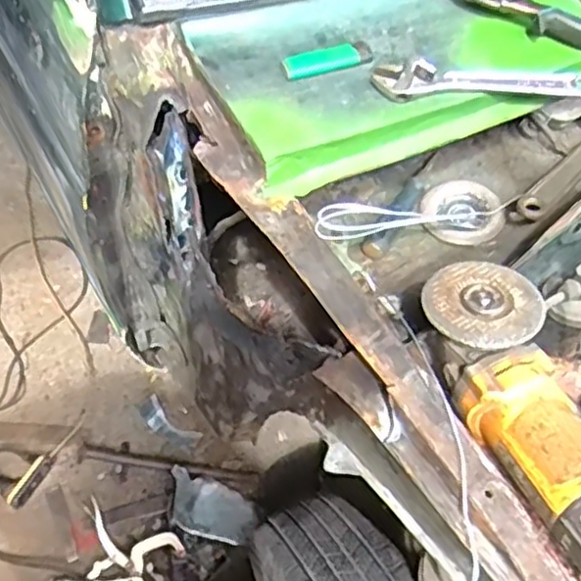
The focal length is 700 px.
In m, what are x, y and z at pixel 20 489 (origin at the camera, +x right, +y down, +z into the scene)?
(-0.542, 0.398, 1.404)

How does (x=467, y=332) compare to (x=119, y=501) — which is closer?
(x=467, y=332)

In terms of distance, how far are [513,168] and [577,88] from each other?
12.6 cm

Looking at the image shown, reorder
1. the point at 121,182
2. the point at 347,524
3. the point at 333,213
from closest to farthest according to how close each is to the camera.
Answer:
the point at 333,213
the point at 121,182
the point at 347,524

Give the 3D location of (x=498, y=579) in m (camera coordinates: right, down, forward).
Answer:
(0.136, 0.189, 0.464)

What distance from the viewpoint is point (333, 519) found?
0.901m

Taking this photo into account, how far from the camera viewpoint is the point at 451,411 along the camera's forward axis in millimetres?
493

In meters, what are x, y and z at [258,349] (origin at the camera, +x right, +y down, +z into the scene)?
(-0.031, 0.056, 0.667)

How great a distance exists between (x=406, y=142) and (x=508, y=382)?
0.240m

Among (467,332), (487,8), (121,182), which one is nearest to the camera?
(467,332)

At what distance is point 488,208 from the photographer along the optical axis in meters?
0.718

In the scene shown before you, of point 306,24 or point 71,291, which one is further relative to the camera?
point 71,291

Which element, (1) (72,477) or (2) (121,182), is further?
(1) (72,477)

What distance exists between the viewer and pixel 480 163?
755 mm

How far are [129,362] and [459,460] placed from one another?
4.034 ft

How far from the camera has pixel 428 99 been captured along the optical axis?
0.610 m

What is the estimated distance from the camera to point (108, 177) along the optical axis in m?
0.760

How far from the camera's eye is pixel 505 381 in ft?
1.572

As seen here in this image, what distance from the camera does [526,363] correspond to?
0.490 meters

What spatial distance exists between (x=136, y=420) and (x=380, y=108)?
3.584 ft

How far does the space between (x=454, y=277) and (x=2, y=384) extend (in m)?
1.305

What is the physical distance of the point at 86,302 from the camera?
170.6 centimetres

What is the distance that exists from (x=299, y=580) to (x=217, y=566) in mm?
548
